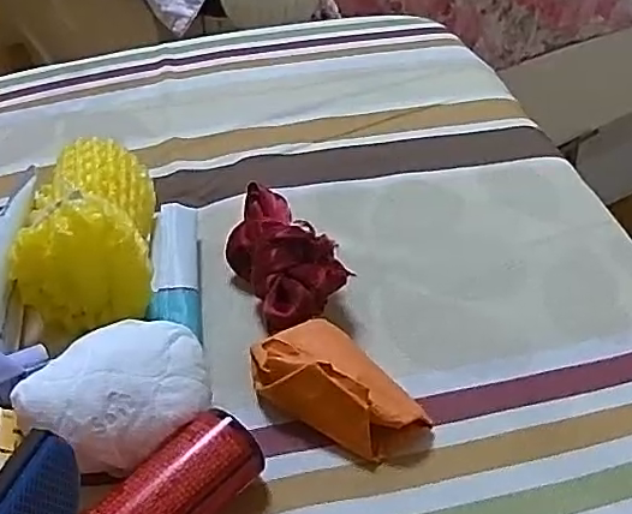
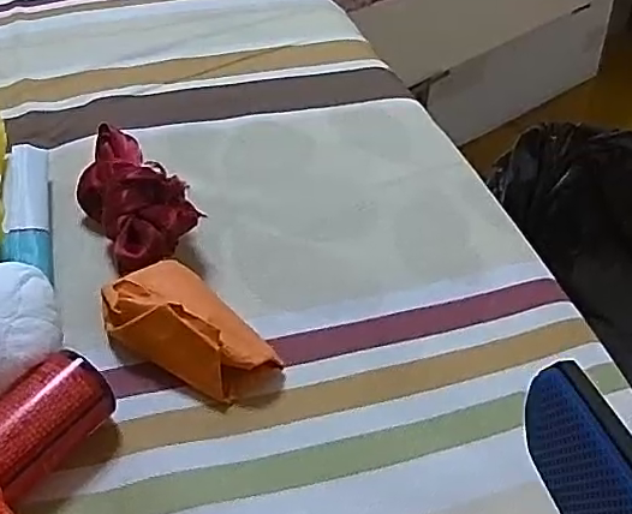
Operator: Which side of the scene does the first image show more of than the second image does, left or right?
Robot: left
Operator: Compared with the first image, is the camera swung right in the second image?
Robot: yes
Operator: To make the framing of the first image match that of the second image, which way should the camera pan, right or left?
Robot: right
